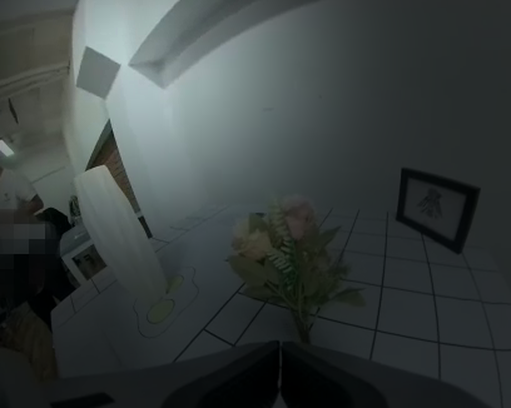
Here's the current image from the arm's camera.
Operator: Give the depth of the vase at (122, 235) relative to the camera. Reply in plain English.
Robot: Depth: 22.8 cm.
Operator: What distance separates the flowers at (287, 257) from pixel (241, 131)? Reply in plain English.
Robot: I'd say 61.8 cm.
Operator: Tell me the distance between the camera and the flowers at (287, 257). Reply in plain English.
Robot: Estimated at 17.3 cm.
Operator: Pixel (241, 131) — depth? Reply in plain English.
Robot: The depth is 70.0 cm.
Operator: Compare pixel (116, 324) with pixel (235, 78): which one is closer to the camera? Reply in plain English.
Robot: That would be pixel (116, 324).
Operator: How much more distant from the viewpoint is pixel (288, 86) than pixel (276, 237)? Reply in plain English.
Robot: About 34.2 cm.
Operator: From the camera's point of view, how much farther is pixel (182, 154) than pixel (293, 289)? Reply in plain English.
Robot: My estimate is 81.5 cm.
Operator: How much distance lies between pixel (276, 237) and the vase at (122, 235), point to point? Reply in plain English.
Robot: About 20.1 cm, straight-line.
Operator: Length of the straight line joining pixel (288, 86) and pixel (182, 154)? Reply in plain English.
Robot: It comes to 65.0 cm.
